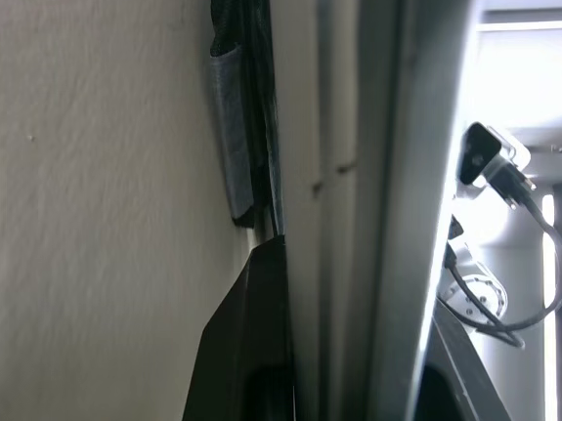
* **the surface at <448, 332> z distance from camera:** 6.5 cm
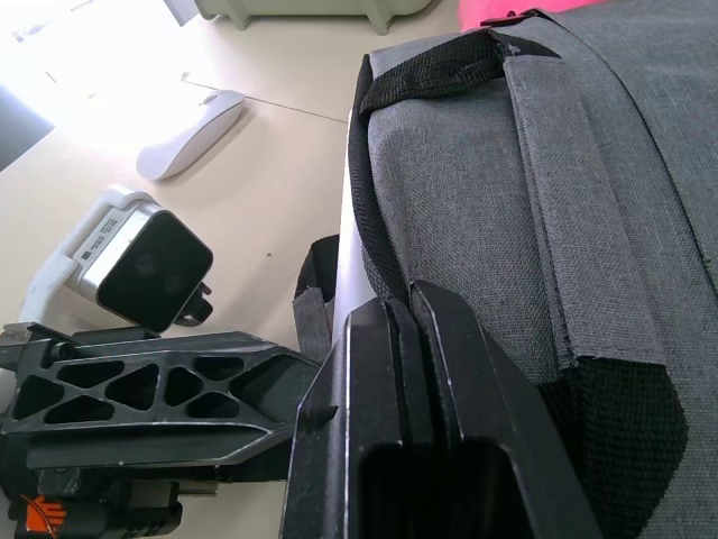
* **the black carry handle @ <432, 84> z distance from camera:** 14.0 cm
